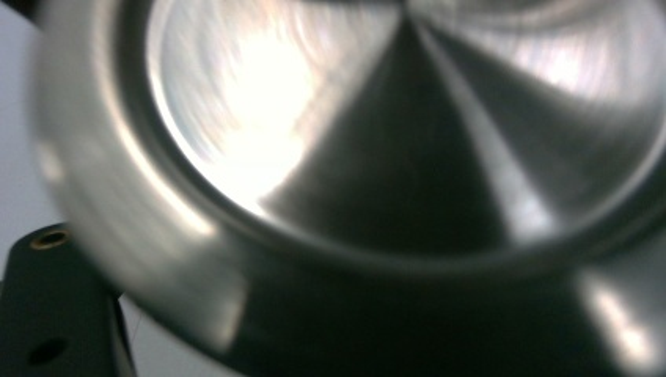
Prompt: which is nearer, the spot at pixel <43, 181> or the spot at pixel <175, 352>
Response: The spot at pixel <175, 352>

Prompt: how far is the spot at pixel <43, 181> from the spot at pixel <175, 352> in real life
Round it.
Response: 0.17 meters

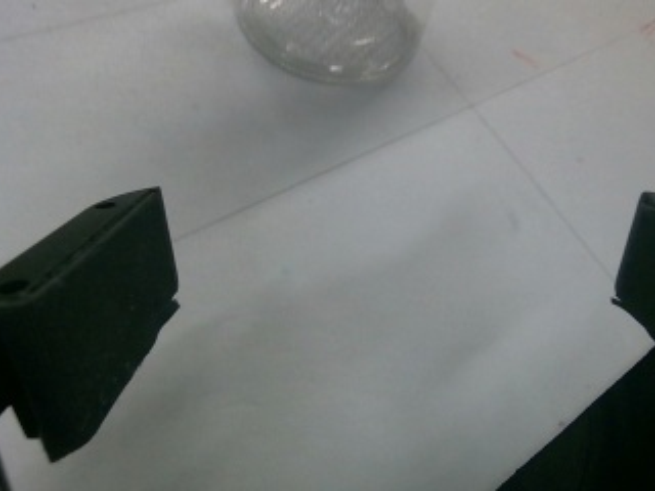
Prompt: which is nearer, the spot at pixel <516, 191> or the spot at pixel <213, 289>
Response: The spot at pixel <213, 289>

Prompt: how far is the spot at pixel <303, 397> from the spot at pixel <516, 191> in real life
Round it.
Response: 0.10 meters

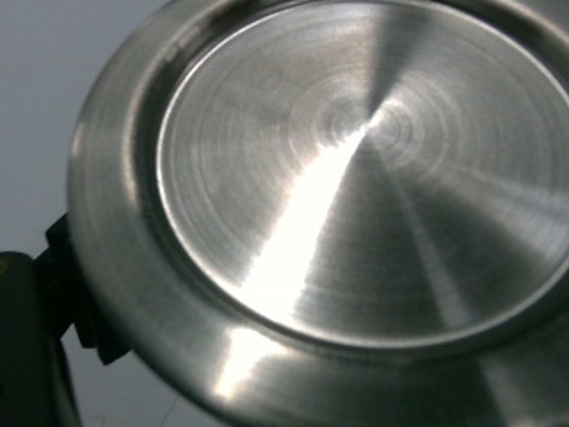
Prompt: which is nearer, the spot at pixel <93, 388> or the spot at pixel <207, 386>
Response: The spot at pixel <207, 386>

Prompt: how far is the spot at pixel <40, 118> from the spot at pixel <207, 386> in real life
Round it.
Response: 0.27 meters

